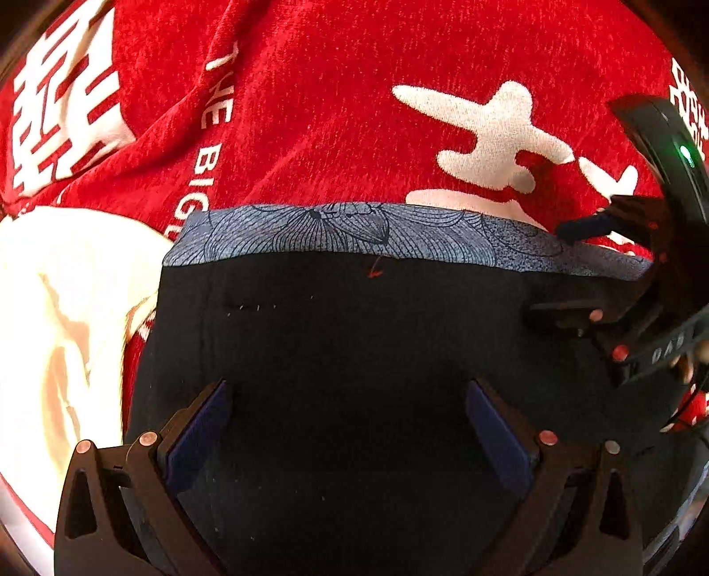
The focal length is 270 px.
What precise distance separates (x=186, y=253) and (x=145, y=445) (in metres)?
0.122

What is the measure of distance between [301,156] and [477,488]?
9.52 inches

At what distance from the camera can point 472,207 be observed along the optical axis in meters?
0.181

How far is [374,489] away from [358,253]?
0.114m

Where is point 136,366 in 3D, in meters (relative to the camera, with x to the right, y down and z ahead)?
(-0.146, 0.044, 0.142)

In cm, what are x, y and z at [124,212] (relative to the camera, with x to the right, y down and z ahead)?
(-20.9, -8.4, 18.2)

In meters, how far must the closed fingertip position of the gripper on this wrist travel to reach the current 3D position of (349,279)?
0.046

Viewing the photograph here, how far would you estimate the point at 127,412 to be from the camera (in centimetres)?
12.8

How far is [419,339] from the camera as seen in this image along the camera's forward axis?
0.398ft

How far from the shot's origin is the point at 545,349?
0.119m

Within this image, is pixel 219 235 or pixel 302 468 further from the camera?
pixel 219 235

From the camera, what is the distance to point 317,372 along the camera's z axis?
115 mm

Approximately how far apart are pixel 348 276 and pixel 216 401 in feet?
0.275

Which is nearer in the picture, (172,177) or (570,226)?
(570,226)

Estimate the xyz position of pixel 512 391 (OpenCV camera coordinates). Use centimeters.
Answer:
(8.1, 4.4, 11.2)

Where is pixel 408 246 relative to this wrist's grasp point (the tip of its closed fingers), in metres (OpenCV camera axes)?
(0.033, -0.065, 0.013)

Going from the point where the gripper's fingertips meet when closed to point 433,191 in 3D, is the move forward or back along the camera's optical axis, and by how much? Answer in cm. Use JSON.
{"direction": "forward", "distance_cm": 5.7}

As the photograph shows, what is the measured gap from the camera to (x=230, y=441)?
0.103m

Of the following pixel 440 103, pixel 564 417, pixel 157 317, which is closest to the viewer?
pixel 564 417

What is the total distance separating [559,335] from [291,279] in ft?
0.470

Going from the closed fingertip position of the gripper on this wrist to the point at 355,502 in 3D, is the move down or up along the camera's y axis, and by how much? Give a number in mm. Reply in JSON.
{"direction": "down", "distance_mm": 50}

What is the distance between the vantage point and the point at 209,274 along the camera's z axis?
13.9 cm

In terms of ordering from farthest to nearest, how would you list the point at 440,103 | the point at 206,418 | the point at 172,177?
the point at 172,177
the point at 440,103
the point at 206,418

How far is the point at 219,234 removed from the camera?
5.95 inches

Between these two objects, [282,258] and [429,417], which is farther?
[282,258]

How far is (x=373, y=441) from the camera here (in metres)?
0.104

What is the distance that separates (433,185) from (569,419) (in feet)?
0.614
